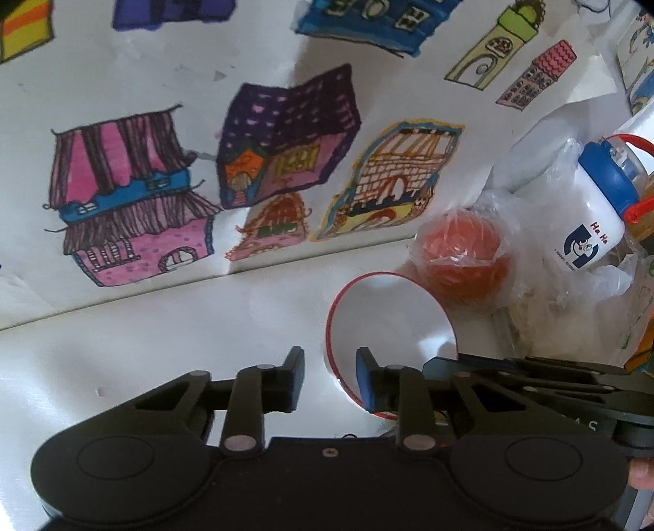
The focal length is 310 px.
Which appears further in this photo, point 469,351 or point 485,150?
point 469,351

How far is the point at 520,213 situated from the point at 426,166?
0.109 meters

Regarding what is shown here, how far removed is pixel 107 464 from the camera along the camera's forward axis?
41mm

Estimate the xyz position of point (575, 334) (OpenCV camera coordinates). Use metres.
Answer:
(0.203, 0.044, 0.189)

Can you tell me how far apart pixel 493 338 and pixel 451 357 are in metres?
0.095

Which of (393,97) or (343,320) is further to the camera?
(343,320)

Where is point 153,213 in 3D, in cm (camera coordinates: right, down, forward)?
(-7.3, -2.8, 10.9)

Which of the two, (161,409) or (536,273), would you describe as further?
(536,273)

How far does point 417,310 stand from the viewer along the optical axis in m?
0.184

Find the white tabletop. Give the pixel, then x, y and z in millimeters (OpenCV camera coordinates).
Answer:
(143, 368), at (-103, 48, 142)

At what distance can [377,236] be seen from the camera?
0.214 m

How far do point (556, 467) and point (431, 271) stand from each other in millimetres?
177

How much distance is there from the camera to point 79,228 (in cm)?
9.3

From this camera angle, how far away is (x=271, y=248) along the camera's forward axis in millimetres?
177

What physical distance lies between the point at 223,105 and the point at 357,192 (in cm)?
9.6

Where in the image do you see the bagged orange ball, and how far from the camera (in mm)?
[462, 257], 188 mm

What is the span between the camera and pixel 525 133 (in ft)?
0.556

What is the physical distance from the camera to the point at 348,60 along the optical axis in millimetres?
82

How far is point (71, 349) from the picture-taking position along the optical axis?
0.126 m
